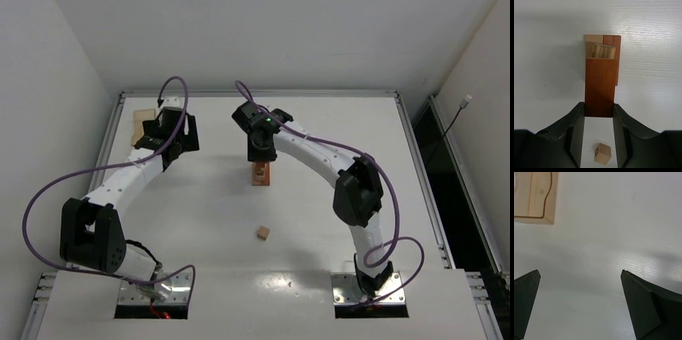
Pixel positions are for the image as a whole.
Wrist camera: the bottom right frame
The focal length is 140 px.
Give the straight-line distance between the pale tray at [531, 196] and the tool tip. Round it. Approximately 26cm
